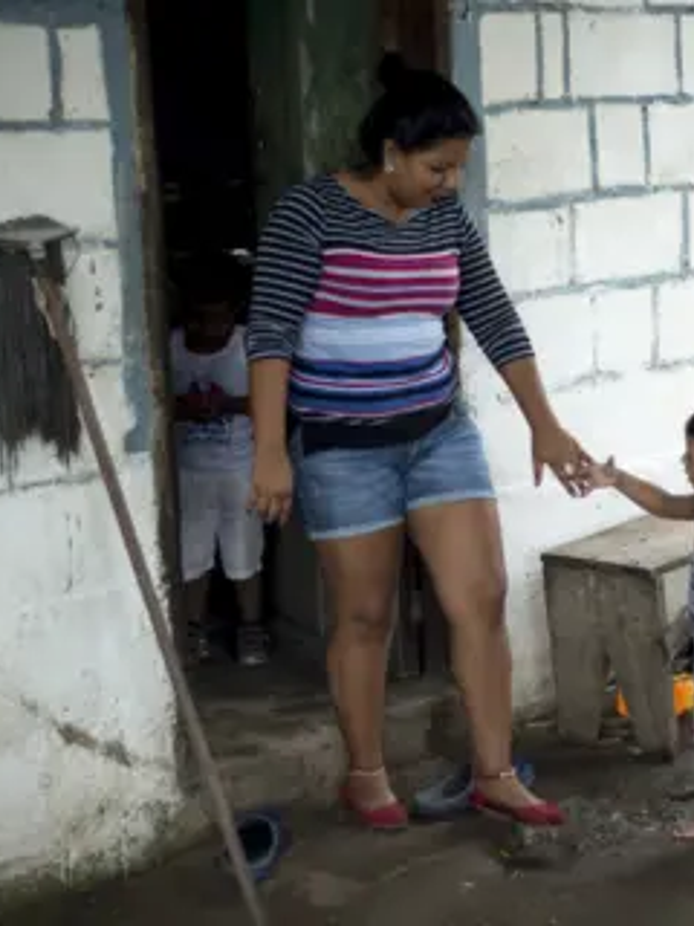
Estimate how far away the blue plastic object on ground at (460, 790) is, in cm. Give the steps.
Endpoints: (410, 809), (531, 764)
Actual span ≈ 30.2 cm
Span in pixels = √((531 - 410)² + (809 - 764)²) = 129 px
Focal length ≈ 1590 px
Distance = focal length × actual span / span in pixels = 1590 × 30.2 / 129 = 372.2 cm
